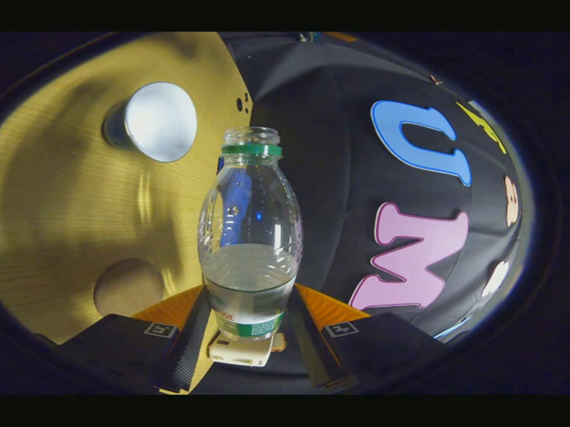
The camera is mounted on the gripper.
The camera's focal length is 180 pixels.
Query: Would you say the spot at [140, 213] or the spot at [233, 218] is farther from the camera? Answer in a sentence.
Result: Of the two, the spot at [140, 213] and the spot at [233, 218], the farther is the spot at [140, 213].
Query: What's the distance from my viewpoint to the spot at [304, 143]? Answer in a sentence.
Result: The range from the camera to the spot at [304, 143] is 0.465 m.
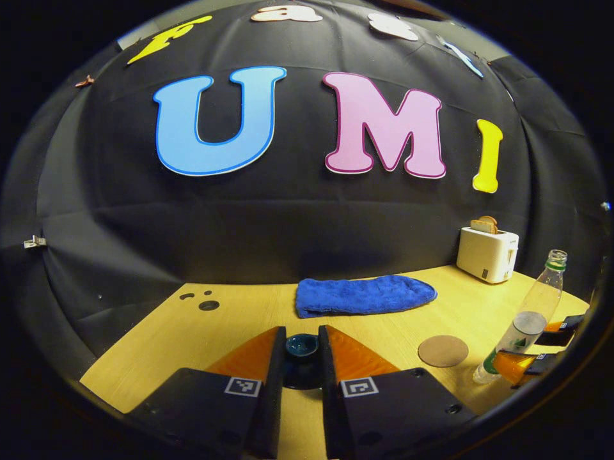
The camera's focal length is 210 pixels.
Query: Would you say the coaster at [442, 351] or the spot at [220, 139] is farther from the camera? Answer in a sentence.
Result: Of the two, the coaster at [442, 351] and the spot at [220, 139], the farther is the spot at [220, 139].
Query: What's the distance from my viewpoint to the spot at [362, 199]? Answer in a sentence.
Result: The range from the camera to the spot at [362, 199] is 0.465 m.
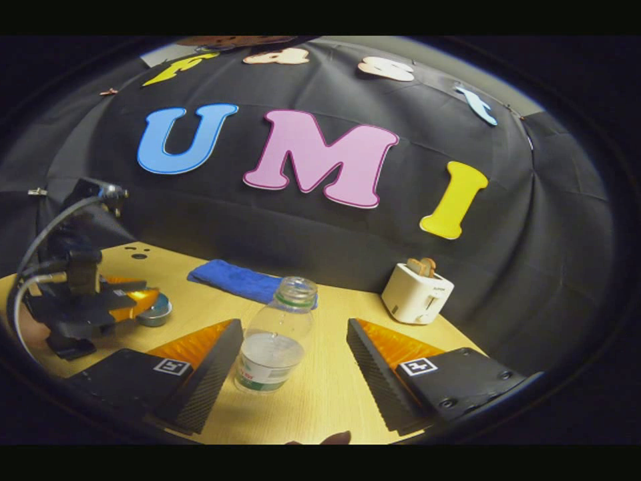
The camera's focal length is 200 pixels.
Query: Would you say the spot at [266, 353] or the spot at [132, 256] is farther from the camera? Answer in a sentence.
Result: Of the two, the spot at [266, 353] and the spot at [132, 256], the farther is the spot at [132, 256].
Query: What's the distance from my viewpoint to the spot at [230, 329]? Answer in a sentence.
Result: The range from the camera to the spot at [230, 329] is 0.113 m.
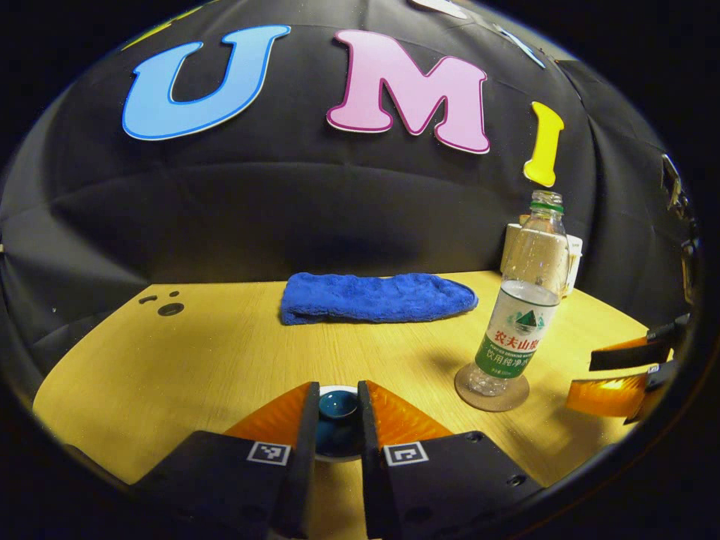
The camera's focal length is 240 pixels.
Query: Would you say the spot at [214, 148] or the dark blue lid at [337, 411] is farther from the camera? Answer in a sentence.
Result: Of the two, the spot at [214, 148] and the dark blue lid at [337, 411], the farther is the spot at [214, 148].
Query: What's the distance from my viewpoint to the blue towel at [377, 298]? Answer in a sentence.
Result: The range from the camera to the blue towel at [377, 298] is 0.404 m.
